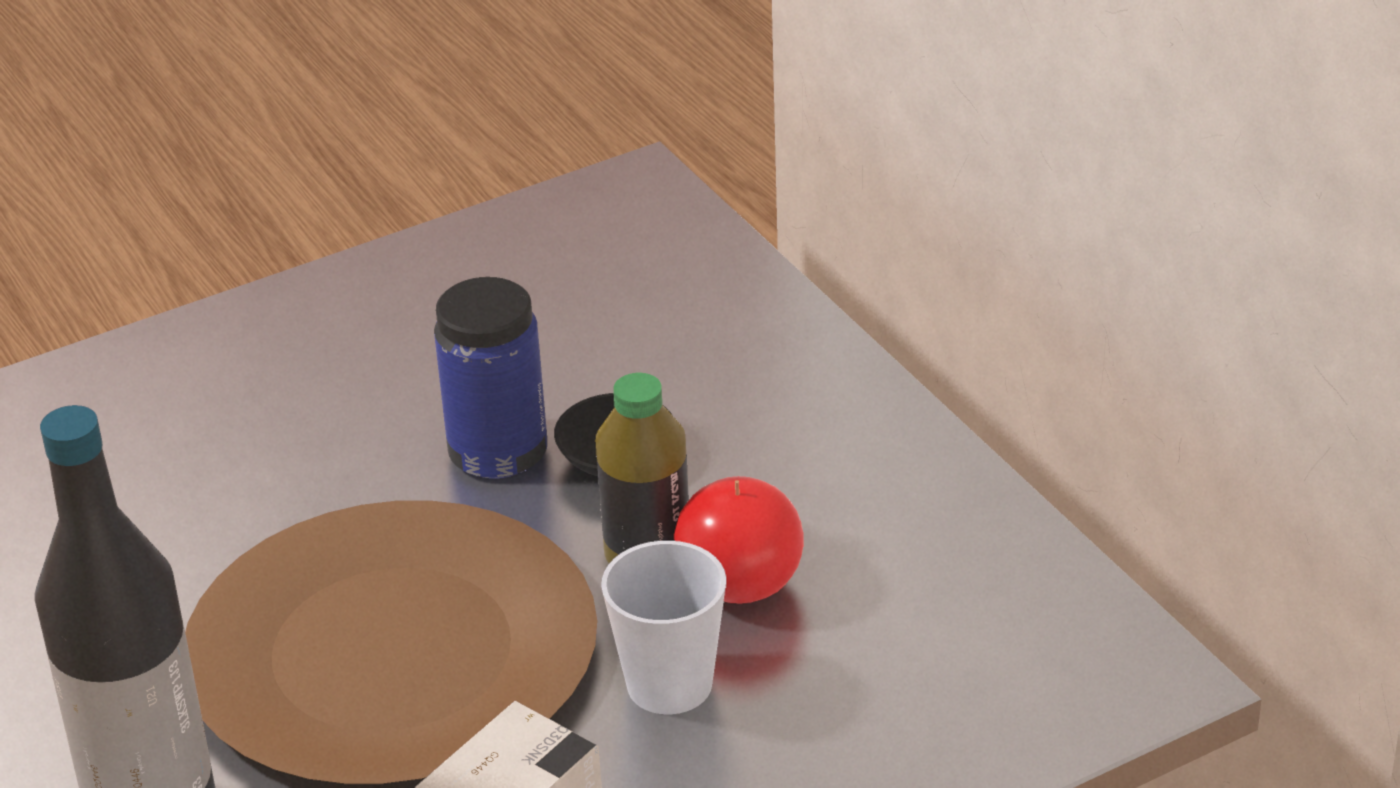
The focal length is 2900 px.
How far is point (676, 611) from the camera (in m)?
1.780
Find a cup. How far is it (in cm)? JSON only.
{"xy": [666, 622], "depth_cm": 170.1}
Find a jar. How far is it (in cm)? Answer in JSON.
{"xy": [490, 377], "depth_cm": 188.5}
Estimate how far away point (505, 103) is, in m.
3.953
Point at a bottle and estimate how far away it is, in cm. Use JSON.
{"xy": [114, 629], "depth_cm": 156.1}
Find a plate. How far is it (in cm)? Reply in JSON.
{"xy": [387, 638], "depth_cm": 181.8}
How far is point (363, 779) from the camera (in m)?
1.706
